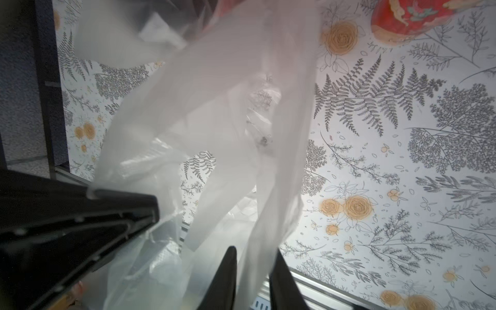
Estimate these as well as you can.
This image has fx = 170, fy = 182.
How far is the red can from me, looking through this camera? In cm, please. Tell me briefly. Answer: Around 17.7 centimeters.
